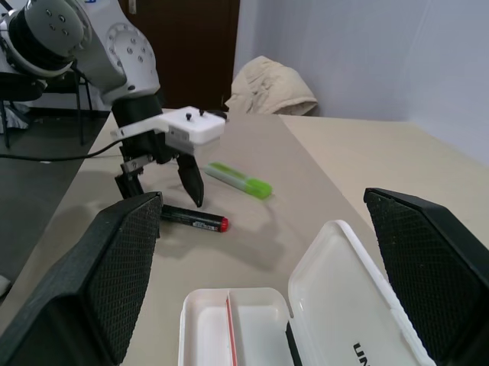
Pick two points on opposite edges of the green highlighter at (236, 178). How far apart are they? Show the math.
Real span ≈ 11.6 cm
Edge pixels: (207, 165), (271, 194)
Span in the image = √((271 - 207)² + (194 - 165)²) = 70 px
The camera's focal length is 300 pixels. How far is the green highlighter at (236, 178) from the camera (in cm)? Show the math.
Depth = focal length · real span / span in the image = 300 · 11.6 / 70 = 49.7 cm
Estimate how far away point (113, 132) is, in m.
0.30
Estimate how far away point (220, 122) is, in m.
0.27
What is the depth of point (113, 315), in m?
0.06
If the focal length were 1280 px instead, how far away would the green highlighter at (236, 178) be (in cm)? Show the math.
Depth = focal length · real span / span in the image = 1280 · 11.6 / 70 = 212.1 cm
